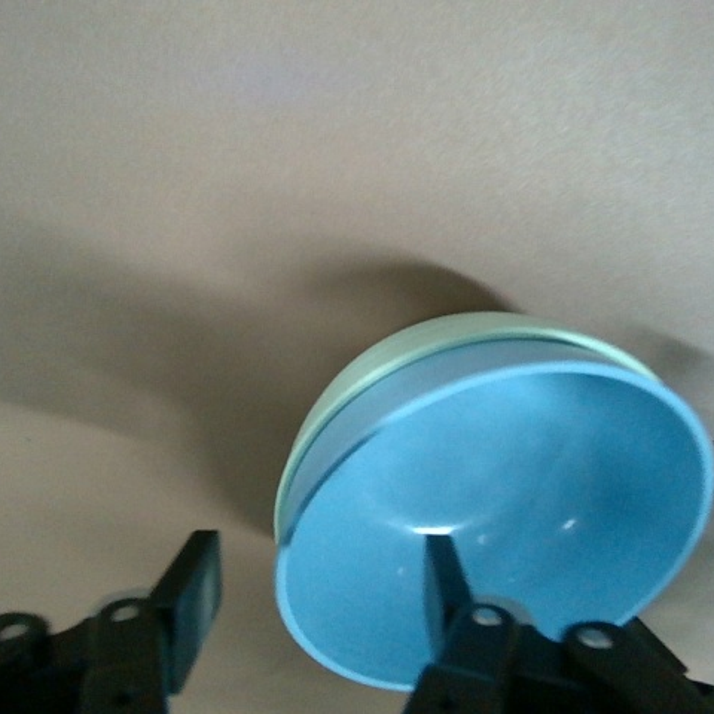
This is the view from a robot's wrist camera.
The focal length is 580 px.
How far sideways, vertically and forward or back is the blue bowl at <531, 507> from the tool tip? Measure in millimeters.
right 77 mm, then up 2 mm, then forward 56 mm
